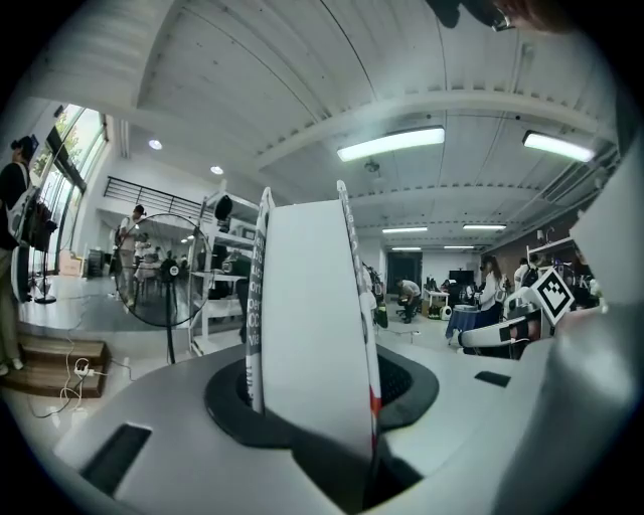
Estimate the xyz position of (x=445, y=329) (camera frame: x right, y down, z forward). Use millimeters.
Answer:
(2959, 1670, 2832)

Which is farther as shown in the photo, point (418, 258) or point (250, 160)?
point (418, 258)

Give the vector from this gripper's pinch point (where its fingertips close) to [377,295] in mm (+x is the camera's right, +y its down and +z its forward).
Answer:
(706, 396, 1698)

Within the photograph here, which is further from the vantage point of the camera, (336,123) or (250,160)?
(250,160)

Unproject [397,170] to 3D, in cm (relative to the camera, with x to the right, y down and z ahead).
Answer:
(128.9, -148.6, 217.1)

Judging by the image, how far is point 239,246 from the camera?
204.1 cm

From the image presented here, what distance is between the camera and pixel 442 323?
10.870ft

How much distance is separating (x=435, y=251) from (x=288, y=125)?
6302mm

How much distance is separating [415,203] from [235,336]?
4.28 m

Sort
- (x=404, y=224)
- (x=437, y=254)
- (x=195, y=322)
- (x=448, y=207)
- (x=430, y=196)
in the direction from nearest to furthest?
1. (x=195, y=322)
2. (x=430, y=196)
3. (x=448, y=207)
4. (x=404, y=224)
5. (x=437, y=254)

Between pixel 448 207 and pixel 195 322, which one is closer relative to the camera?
pixel 195 322

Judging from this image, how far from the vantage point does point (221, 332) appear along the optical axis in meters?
1.83

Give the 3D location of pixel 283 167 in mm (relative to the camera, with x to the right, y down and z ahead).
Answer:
(-654, -1614, 2394)

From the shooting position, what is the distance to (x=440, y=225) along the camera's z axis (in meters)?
3.98

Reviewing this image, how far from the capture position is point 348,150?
4.940 ft

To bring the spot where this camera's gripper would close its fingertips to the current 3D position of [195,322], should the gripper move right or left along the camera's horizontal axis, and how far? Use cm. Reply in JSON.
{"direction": "left", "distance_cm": 164.4}

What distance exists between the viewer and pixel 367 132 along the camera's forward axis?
1.54 meters

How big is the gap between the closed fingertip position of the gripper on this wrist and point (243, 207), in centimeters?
194.5

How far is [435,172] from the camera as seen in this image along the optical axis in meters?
1.98

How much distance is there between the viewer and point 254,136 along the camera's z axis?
1.67m

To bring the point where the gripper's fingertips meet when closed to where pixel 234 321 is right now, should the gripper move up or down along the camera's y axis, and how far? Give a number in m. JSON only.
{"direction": "down", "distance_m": 0.915}

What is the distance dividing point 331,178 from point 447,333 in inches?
137.82

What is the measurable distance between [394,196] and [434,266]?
407.4 cm

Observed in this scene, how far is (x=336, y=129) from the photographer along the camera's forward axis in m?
1.38

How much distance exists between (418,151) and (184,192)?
321.86 inches

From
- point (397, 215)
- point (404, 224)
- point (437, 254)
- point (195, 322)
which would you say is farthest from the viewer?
point (437, 254)

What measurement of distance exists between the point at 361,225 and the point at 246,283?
4.27m
